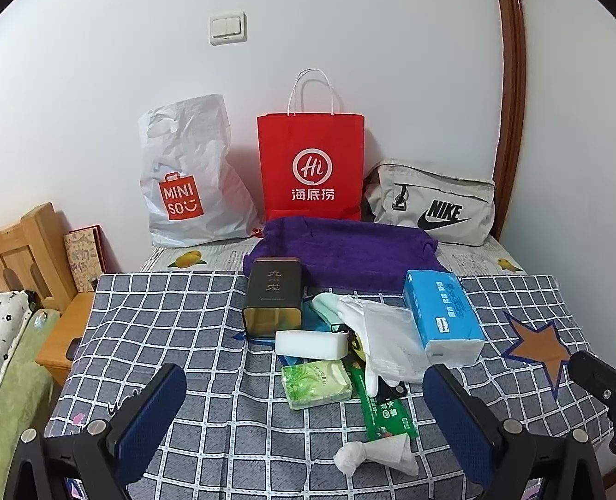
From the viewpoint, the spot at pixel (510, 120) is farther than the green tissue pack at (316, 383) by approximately 345 mm.
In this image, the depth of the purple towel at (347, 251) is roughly 587 mm.
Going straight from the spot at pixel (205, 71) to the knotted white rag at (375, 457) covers 817 mm.
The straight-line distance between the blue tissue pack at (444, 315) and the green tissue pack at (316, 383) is 193 mm.
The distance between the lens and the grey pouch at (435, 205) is 615 mm.
